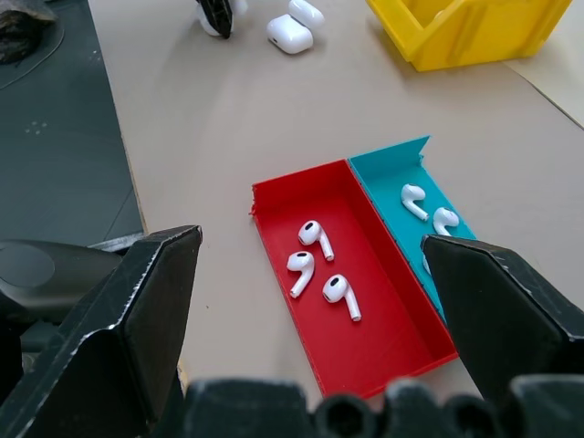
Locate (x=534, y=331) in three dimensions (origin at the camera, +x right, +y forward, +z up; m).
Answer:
(0.043, 0.062, -0.020)

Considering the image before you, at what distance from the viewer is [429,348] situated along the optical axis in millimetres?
210

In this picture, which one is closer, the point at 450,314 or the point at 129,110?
the point at 450,314

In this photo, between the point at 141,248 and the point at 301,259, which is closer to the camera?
the point at 141,248

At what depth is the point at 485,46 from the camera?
354 millimetres

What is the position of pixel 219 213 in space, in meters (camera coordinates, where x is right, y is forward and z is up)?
(-0.051, 0.266, 0.004)

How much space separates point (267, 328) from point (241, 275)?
4.0cm

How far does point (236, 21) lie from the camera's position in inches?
16.41

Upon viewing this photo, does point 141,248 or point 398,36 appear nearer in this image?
point 141,248

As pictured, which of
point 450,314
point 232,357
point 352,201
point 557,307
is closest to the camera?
point 557,307

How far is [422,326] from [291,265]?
0.087m

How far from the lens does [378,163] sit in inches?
10.94

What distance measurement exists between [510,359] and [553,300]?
0.55 inches

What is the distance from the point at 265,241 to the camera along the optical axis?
0.253m

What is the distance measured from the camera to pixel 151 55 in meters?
0.377

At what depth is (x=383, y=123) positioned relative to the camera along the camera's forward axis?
32.2 cm

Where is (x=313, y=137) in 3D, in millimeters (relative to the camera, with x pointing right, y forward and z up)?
(22, 312, 71)

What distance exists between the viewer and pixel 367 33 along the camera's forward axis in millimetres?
407

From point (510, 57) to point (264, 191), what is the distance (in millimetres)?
315

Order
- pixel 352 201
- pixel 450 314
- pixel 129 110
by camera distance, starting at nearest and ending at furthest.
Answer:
pixel 450 314
pixel 352 201
pixel 129 110

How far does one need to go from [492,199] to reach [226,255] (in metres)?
0.205

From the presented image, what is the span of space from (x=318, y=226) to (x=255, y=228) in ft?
0.151

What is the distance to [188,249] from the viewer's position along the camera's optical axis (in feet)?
0.294
